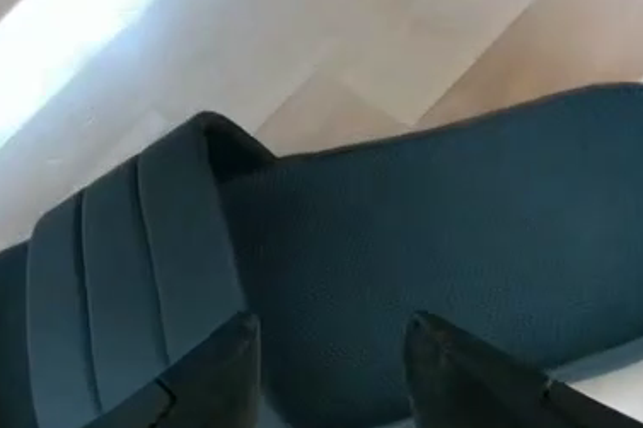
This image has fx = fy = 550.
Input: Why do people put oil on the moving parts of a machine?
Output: Oil reduces friction so the parts move smoothly and wear out more slowly.
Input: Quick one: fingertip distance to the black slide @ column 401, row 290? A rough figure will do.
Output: Around 4 centimetres
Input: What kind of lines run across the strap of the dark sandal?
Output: Parallel grooves
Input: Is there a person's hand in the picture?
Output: No, there isn't.
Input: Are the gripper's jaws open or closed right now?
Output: Open
